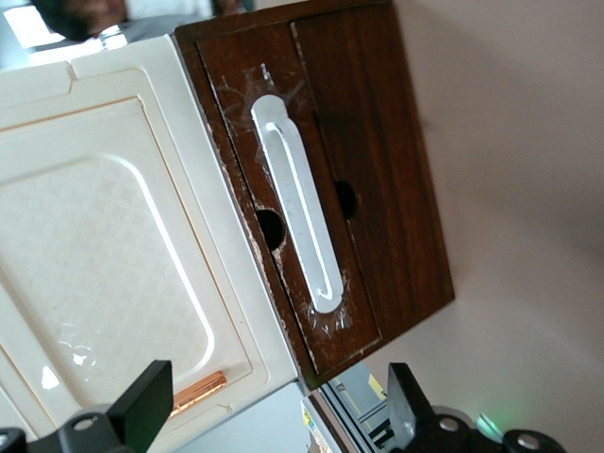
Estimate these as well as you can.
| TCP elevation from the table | 9.8 inches |
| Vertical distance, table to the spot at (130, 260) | 12.2 inches |
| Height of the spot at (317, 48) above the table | 3.8 inches |
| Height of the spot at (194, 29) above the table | 7.6 inches |
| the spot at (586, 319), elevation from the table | 0.0 inches |
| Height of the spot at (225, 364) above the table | 10.9 inches |
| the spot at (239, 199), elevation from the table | 8.2 inches |
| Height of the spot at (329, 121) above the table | 4.1 inches |
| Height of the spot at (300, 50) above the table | 4.4 inches |
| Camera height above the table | 10.5 inches |
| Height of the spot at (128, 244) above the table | 12.0 inches |
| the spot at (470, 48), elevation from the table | 0.0 inches |
